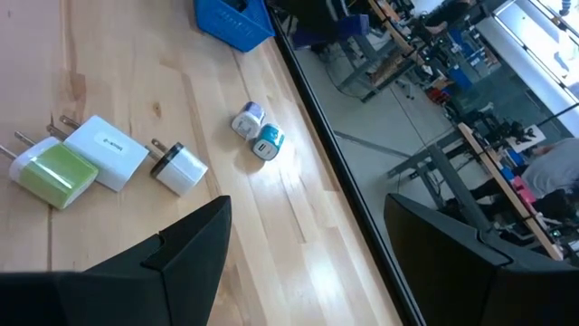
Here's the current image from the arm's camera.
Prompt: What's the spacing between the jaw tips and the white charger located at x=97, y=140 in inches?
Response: 7.0 inches

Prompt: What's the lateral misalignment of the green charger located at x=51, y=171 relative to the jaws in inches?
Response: left: 5.9 inches

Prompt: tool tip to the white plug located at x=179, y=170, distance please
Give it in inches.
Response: 6.4 inches

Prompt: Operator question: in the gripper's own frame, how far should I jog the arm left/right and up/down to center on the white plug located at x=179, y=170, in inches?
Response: left: 3.9 inches; down: 1.4 inches

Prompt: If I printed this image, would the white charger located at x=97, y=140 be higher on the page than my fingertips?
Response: yes

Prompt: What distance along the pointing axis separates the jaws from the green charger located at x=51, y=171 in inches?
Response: 2.5 inches

